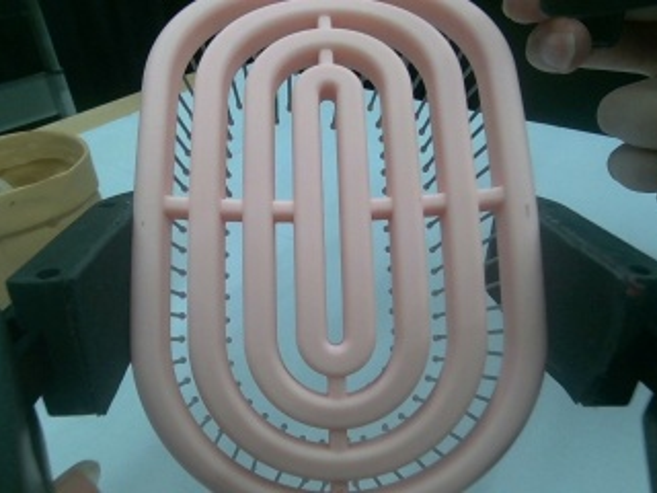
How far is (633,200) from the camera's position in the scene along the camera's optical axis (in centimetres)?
33.6

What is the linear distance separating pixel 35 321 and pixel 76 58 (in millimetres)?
1926

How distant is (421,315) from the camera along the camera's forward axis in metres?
0.076

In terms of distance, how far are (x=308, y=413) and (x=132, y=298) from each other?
3.6cm

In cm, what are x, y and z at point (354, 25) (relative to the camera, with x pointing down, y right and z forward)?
(-4.5, 0.5, 9.2)

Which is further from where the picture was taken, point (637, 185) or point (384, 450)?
point (637, 185)

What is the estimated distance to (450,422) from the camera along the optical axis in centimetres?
7.5

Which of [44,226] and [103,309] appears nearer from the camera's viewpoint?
[103,309]

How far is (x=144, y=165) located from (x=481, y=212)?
59 millimetres

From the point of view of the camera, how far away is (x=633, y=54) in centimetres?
16.2

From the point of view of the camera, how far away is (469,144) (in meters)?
0.080

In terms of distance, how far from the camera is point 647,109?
0.152 metres

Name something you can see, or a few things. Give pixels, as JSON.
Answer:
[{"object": "brush", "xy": [333, 247]}]

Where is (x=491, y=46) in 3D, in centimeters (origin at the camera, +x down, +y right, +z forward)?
(-3.7, 3.0, 8.4)

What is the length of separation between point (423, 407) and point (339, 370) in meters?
0.016

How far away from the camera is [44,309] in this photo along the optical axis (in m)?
0.059

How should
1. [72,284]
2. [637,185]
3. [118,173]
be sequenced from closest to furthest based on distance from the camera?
[72,284] → [637,185] → [118,173]

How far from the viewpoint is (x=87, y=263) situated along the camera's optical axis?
6.2cm
